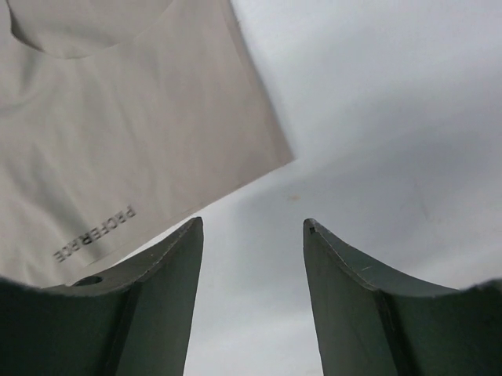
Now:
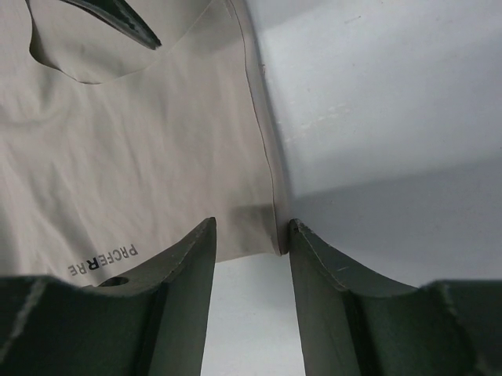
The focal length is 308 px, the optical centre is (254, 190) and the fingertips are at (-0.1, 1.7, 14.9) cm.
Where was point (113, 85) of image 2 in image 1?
[104, 55]
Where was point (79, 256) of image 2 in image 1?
[70, 233]
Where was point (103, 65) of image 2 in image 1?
[91, 39]
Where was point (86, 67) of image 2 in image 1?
[74, 42]
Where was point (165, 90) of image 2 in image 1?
[155, 53]
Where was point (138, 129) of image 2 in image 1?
[131, 92]
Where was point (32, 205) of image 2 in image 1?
[11, 192]
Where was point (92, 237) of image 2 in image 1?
[84, 212]
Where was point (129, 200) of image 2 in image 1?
[125, 163]
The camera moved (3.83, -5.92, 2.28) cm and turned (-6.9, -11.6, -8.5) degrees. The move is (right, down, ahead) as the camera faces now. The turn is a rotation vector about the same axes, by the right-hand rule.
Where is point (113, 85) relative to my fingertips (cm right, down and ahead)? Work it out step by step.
Same point in image 1: (104, 55)
Lens distortion: small
Corrected for the turn = (104, 55) rotated by (6.9, 11.6, 8.5) degrees = (192, 3)
Parallax in y = 3 - 85 = -82 px
Pixels from centre = 3 - 190 = -187 px
Depth = (focal length · move down - pixels from centre · move ahead) / parallax = (308 · (-5.92) - (-187) · 2.28) / (-82) = (-1823.36 - (-426.36)) / (-82) = -1397 / (-82) = 17.0 cm
Right of the camera = (x - centre x) · depth / focal length = (113 - 254) · 17.0 / 308 = -7.8 cm
Down from the camera = (y - centre y) · depth / focal length = (85 - 190) · 17.0 / 308 = -5.8 cm
From the fingertips = (right, down, depth) - fingertips = (-7.8, -5.8, 17.0) - (-0.1, 1.7, 14.9) = (-7.7, -7.5, 2.1) cm
Between the fingers? no
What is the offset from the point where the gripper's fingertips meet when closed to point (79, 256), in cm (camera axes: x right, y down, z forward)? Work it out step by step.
Same point in image 1: (70, 233)
Lens distortion: small
Corrected for the turn = (70, 233) rotated by (6.9, 11.6, 8.5) degrees = (146, 173)
Parallax in y = 173 - 256 = -83 px
Pixels from centre = 173 - 190 = -17 px
Depth = (focal length · move down - pixels from centre · move ahead) / parallax = (308 · (-5.92) - (-17) · 2.28) / (-83) = (-1823.36 - (-38.76)) / (-83) = -1784.6 / (-83) = 21.5 cm
Right of the camera ≈ -12.4 cm
Down from the camera ≈ 4.7 cm
From the fingertips = (right, down, depth) - fingertips = (-12.4, 4.7, 21.5) - (-0.1, 1.7, 14.9) = (-12.3, 3.0, 6.6) cm
Between the fingers? no
